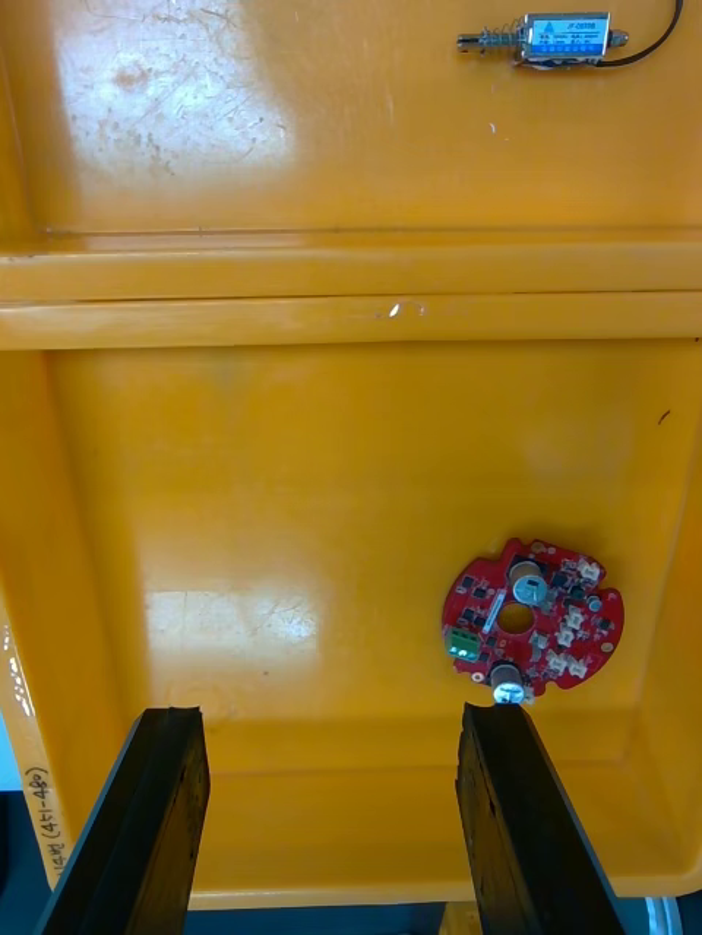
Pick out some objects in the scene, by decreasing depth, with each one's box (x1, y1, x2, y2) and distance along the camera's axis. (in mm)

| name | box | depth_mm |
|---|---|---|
| red circuit board | [442, 539, 623, 697] | 292 |
| small metal solenoid | [458, 12, 629, 70] | 203 |
| yellow plastic tray | [0, 0, 702, 907] | 186 |

